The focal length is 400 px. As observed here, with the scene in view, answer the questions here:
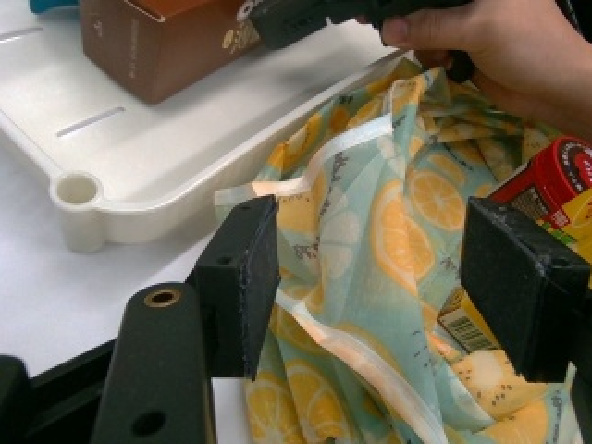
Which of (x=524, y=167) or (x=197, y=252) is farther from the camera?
(x=524, y=167)

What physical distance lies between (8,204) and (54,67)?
8.1 centimetres

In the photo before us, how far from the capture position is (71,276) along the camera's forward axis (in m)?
0.172

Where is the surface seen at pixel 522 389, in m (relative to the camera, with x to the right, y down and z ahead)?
(0.078, 0.058, 0.131)

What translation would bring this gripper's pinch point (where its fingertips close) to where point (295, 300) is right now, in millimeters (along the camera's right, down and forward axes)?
(-20, 26, 34)

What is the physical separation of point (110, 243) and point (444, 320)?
173 mm

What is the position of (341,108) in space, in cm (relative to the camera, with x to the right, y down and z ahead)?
(2.6, -6.3, 22.2)

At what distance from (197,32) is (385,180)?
0.436 ft

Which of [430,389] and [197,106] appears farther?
[197,106]

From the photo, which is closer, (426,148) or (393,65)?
(393,65)

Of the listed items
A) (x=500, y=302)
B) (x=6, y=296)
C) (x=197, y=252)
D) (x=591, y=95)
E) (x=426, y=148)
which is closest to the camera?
(x=500, y=302)

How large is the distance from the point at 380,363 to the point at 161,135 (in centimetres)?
16.4

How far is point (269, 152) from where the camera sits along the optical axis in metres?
0.204

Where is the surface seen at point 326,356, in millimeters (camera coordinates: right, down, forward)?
(12, 51, 153)

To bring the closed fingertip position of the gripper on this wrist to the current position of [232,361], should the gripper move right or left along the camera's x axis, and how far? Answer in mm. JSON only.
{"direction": "left", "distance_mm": 31}

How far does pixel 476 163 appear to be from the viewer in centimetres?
30.7

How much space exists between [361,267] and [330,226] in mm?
21

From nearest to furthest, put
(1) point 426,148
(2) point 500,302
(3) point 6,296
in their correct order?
(2) point 500,302
(3) point 6,296
(1) point 426,148

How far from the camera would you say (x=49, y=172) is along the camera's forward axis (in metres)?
0.150

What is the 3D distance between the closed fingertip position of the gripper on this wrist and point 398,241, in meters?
0.024

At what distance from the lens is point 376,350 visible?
0.387ft

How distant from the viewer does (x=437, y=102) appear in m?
0.271

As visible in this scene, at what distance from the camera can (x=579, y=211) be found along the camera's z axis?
18.5 centimetres

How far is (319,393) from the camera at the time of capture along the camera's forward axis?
14.8 cm

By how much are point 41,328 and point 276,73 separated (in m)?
0.200

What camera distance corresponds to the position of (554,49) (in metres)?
0.213

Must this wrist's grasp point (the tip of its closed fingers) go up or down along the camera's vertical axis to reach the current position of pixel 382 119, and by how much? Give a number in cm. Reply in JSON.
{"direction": "up", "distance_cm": 4.3}
